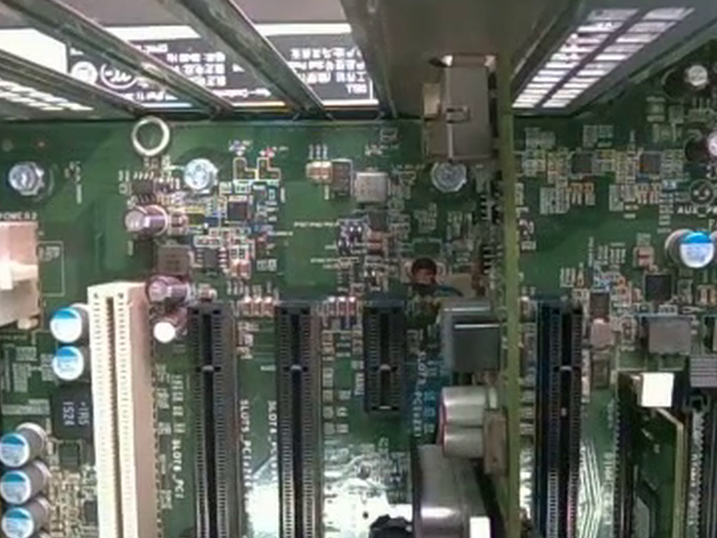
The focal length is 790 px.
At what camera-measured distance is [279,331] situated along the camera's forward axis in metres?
0.186

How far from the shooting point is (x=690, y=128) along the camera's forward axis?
178 mm

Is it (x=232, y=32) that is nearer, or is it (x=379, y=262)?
(x=232, y=32)

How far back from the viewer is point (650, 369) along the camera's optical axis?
0.594 ft

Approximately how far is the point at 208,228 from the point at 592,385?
0.322 feet

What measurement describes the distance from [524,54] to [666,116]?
0.077 m

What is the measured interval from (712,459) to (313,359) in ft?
0.319

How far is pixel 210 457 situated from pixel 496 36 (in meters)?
0.126

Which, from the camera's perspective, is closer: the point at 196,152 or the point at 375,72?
the point at 375,72

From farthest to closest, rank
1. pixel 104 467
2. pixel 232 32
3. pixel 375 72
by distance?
pixel 104 467 → pixel 375 72 → pixel 232 32

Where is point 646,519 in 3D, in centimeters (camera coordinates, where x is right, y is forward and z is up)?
(6.4, 16.8, -5.5)

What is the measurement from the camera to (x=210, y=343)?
0.185 m

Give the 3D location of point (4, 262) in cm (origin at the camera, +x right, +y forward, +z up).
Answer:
(-7.7, 17.4, 0.1)

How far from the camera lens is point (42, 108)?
0.170 meters

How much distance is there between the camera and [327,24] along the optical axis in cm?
10.6

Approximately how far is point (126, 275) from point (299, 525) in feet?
0.239

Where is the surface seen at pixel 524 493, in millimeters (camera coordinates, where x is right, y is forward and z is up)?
(39, 182, -53)

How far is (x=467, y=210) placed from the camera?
0.183 m

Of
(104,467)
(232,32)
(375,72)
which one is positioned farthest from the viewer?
(104,467)

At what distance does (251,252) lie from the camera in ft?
0.613

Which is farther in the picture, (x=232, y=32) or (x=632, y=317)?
(x=632, y=317)

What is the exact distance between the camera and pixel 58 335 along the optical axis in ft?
0.605

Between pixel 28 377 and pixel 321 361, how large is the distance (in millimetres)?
71
